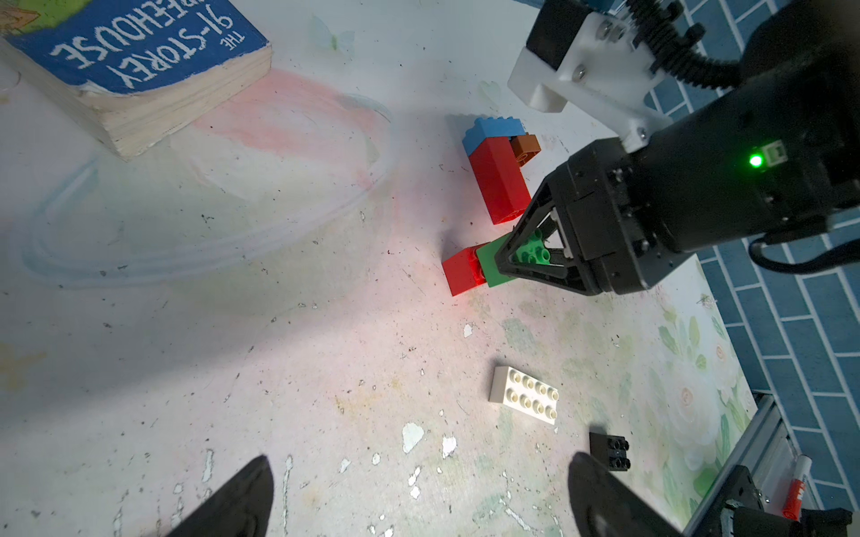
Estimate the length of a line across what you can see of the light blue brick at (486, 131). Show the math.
Real span: about 6.5 cm
Edges: (463, 141), (518, 119)
Apparent span = sqrt((518 - 463)^2 + (141 - 119)^2) = 59 px
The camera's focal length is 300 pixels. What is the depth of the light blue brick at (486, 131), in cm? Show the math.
Distance = focal length * real span / apparent span = 300 * 6.5 / 59 = 33.1 cm
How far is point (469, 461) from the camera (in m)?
0.254
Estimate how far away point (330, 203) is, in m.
0.248
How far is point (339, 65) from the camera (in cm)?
28.1
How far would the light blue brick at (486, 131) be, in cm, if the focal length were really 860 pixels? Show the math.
Distance = focal length * real span / apparent span = 860 * 6.5 / 59 = 94.7 cm
